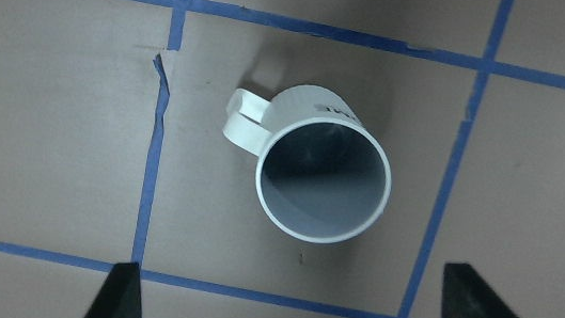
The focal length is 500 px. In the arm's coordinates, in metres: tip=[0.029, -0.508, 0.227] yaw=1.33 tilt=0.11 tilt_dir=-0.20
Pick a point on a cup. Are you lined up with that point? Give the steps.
Cup: pixel (324, 174)
Spot straight below the gripper: (269, 134)
Error right in the image ~ 0.046 m
Error up in the image ~ -0.058 m
Image right, in the arm's axes = (cos(yaw), sin(yaw)) = (cos(1.33), sin(1.33)) = (0.238, 0.971)
Image up, in the arm's axes = (-sin(yaw), cos(yaw)) = (-0.971, 0.238)
Move = error right * image right + error up * image up = 0.046 * (0.238, 0.971) + (-0.058) * (-0.971, 0.238) = (0.067, 0.031) m
Target = tip + move = (0.029, -0.508) + (0.067, 0.031) = (0.096, -0.477) m
Distance to move = sqrt(0.067**2 + 0.031**2) = 0.074 m
Lined up (within 0.02 m)? 0.074 >= 0.02, so no
